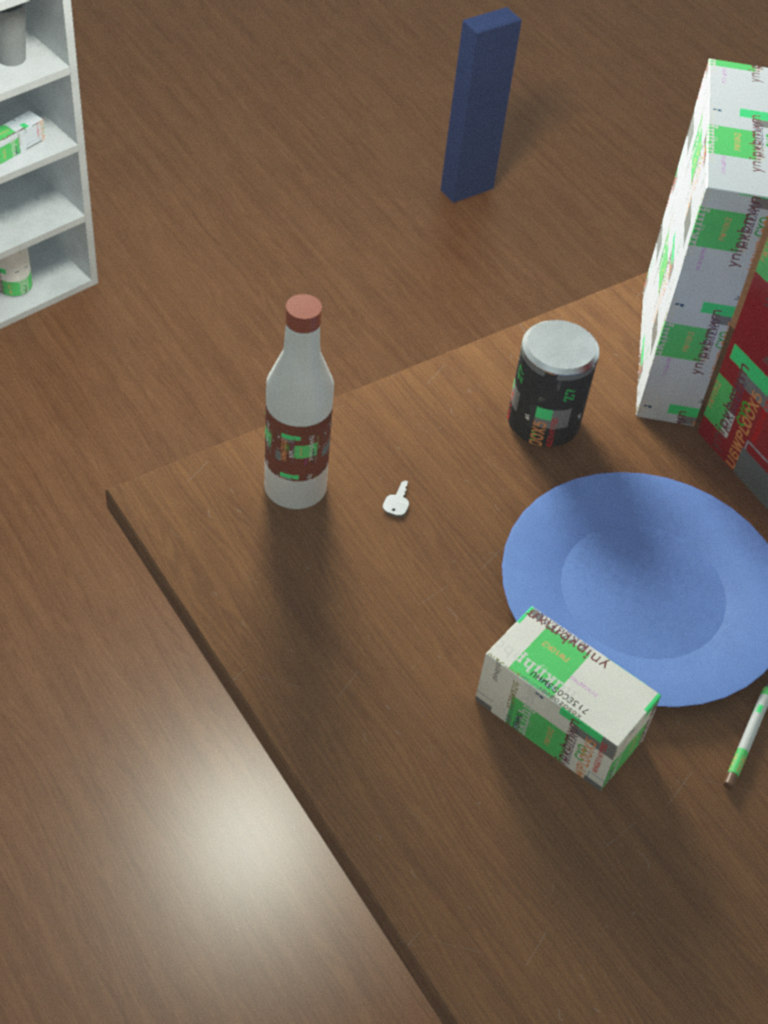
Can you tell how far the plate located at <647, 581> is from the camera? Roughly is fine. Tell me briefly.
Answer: The distance between the lens and the plate located at <647, 581> is 4 ft.
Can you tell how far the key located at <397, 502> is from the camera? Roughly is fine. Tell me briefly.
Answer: The distance between the lens and the key located at <397, 502> is 5 ft.
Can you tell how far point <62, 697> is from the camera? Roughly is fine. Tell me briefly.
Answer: The distance between the lens and point <62, 697> is 8 ft.
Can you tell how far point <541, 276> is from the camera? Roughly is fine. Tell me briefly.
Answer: The distance between the lens and point <541, 276> is 10 ft.
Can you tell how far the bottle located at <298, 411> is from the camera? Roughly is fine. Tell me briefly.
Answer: The distance between the lens and the bottle located at <298, 411> is 4 ft.
